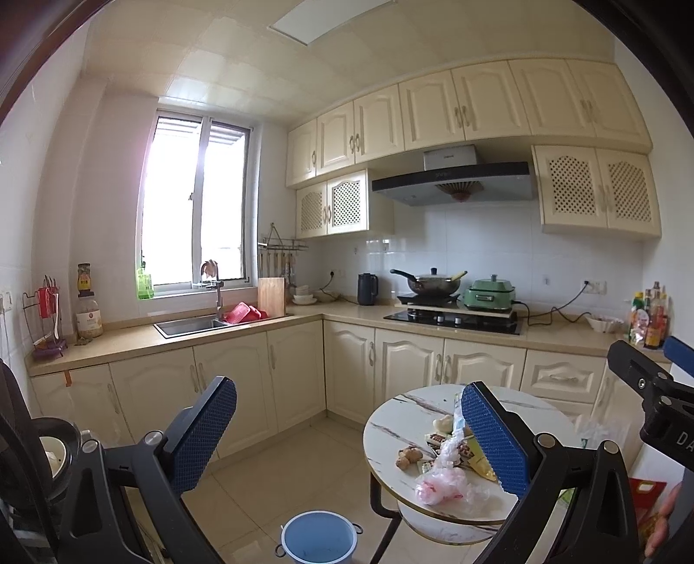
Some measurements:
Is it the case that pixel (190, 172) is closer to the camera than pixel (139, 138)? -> no
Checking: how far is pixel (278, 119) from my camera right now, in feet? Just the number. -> 6.5
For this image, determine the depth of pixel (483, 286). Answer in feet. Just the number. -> 4.3
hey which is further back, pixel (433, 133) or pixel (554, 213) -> pixel (433, 133)
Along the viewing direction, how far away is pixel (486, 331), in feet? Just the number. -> 4.1
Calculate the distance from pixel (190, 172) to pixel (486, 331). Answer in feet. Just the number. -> 7.4
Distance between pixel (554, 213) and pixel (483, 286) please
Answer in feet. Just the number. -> 1.9
